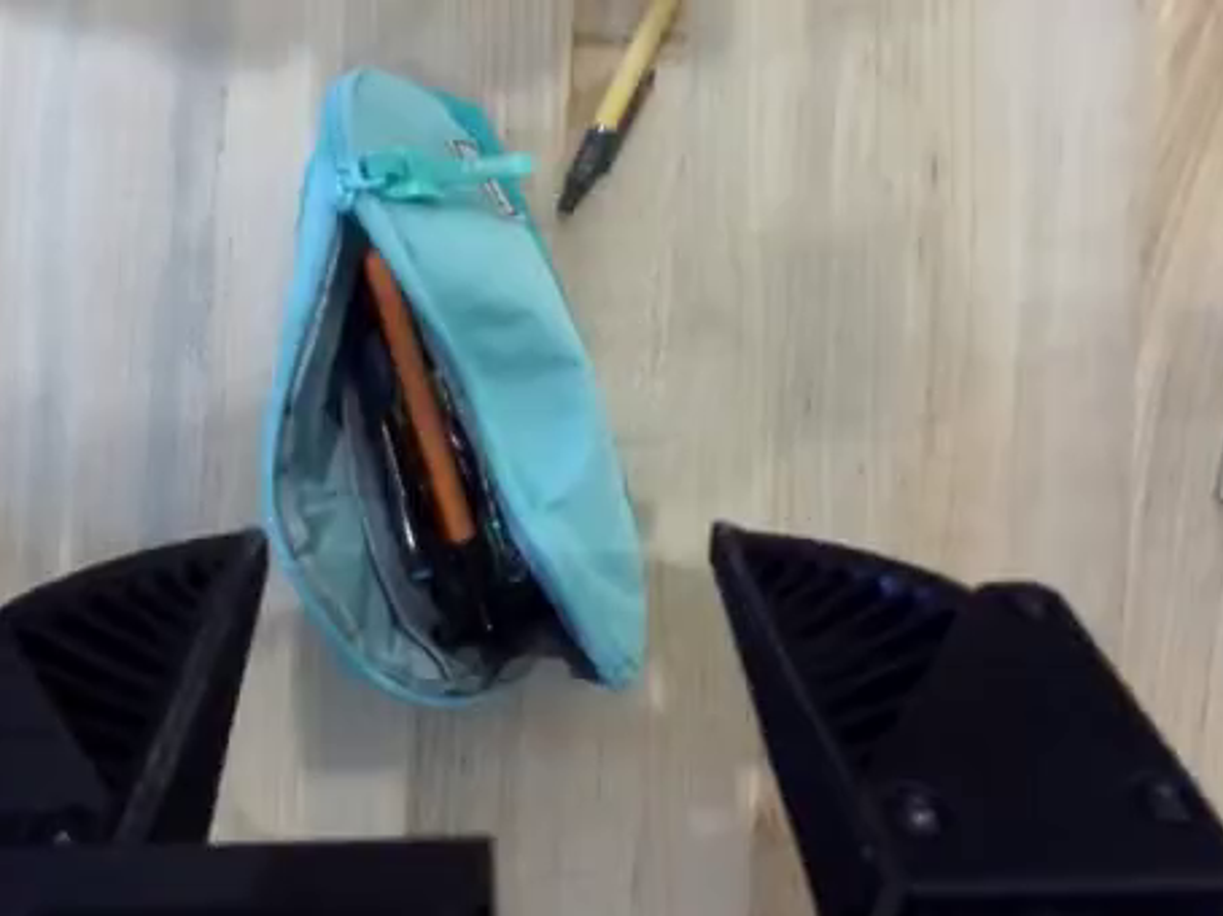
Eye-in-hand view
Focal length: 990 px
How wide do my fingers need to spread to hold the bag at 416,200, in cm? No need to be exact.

11cm

